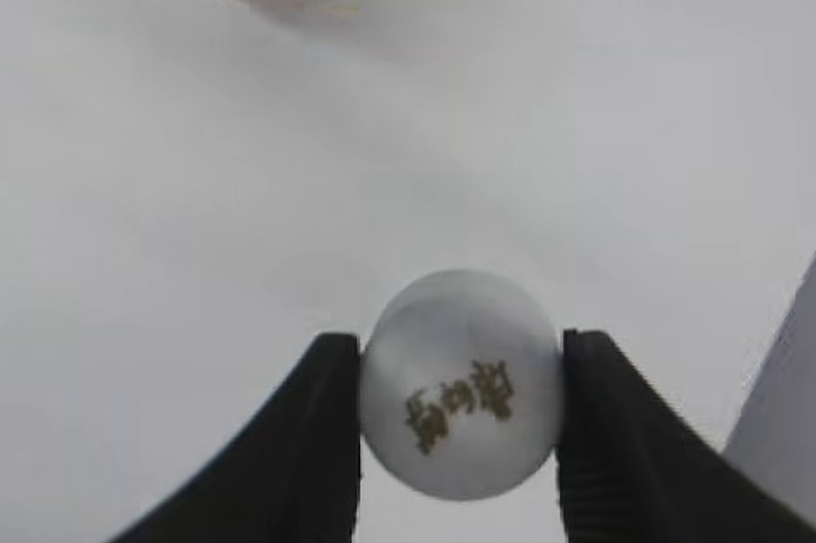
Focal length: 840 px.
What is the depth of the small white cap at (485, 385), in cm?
10.4
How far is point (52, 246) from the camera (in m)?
0.298
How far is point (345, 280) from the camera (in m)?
0.347
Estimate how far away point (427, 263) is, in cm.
36.1
